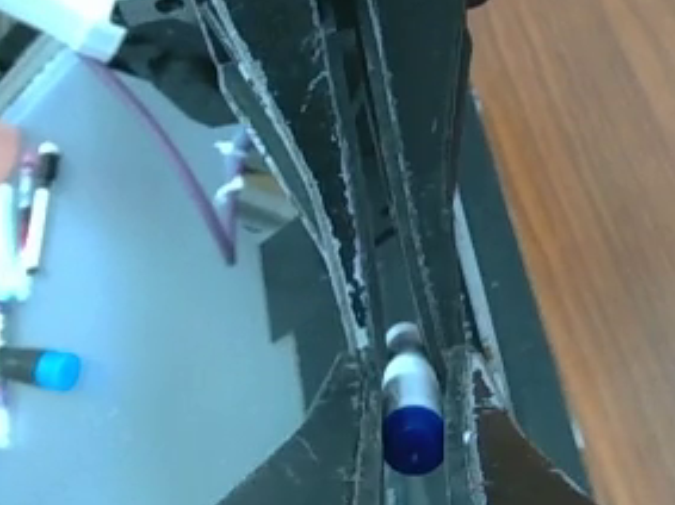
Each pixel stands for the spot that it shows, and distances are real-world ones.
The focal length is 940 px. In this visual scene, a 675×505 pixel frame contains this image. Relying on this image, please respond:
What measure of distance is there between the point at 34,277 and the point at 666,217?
1.809 feet

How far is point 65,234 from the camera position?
2.487ft

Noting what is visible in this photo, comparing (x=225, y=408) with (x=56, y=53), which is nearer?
(x=225, y=408)

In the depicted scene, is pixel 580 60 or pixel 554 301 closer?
pixel 554 301

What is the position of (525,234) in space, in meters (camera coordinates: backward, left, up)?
(-0.427, -0.087, 0.008)

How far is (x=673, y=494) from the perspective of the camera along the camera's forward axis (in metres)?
0.339

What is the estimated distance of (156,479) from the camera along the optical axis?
0.574 meters

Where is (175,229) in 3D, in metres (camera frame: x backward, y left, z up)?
(-0.641, 0.107, 0.015)

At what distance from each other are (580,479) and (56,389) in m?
0.427

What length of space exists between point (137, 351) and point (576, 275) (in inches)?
13.10

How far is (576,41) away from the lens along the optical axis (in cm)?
43.6

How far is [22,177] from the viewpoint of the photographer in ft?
2.712

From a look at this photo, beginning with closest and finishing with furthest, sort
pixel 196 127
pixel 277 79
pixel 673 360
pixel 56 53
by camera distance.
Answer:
1. pixel 277 79
2. pixel 673 360
3. pixel 196 127
4. pixel 56 53

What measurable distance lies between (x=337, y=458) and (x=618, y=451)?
293 millimetres

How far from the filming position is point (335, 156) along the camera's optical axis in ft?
0.489

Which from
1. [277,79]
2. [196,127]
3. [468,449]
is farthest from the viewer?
[196,127]

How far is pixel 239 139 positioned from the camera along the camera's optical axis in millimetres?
608

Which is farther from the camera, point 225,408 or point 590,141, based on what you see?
point 225,408

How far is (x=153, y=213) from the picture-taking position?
0.667 meters

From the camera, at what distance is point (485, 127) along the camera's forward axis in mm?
465

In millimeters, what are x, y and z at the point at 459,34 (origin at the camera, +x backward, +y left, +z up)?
(-144, -19, 34)

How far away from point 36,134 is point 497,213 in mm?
540

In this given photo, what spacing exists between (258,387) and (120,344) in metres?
0.159
